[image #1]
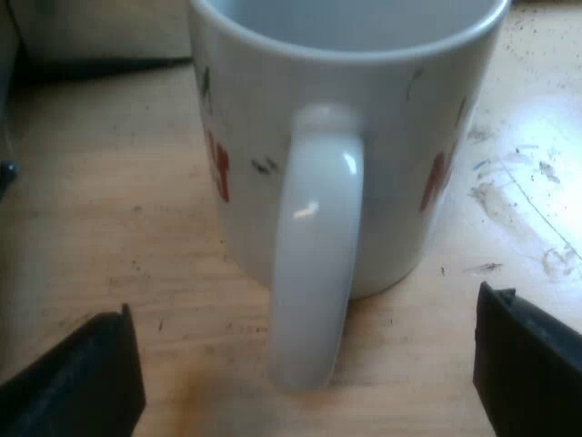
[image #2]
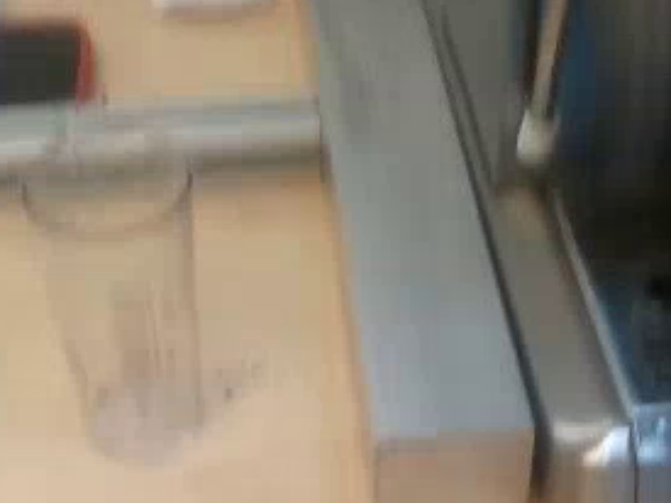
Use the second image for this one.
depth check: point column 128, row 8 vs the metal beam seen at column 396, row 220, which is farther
point column 128, row 8
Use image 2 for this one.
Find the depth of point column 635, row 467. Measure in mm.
453
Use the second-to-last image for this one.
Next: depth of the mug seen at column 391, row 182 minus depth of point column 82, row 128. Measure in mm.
-95
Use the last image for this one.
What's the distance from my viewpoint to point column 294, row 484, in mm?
507
